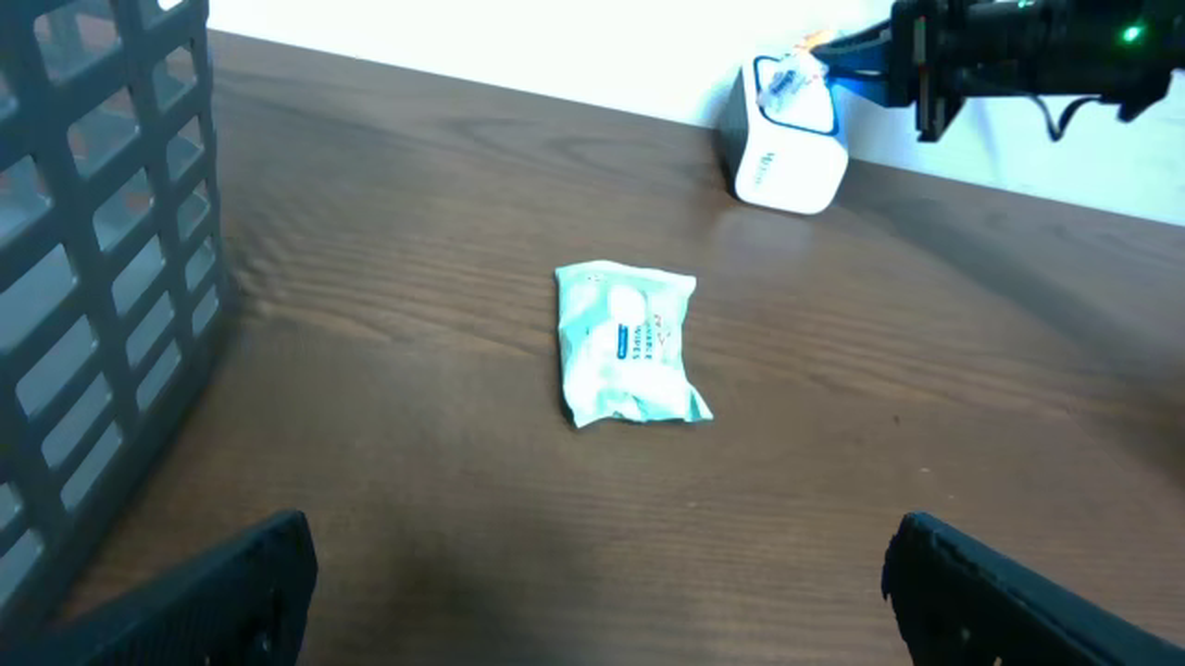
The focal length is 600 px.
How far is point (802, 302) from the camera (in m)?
0.42
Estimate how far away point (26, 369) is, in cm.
13.7
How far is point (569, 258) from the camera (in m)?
0.39
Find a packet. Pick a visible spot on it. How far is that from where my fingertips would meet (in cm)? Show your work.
Where the fingertips would meet: at (590, 546), depth ≈ 9.5 cm
Packet: at (623, 302), depth ≈ 31.8 cm
Forward = object depth - fingertip depth = 31.8 - 9.5 = 22.3 cm
Right of the fingertips ≈ 1.5 cm
Down from the fingertips ≈ -5.1 cm
Straight-line distance = sqrt(forward^2 + right^2 + down^2) = sqrt(22.3^2 + 1.5^2 + (-5.1)^2) = 22.9 cm
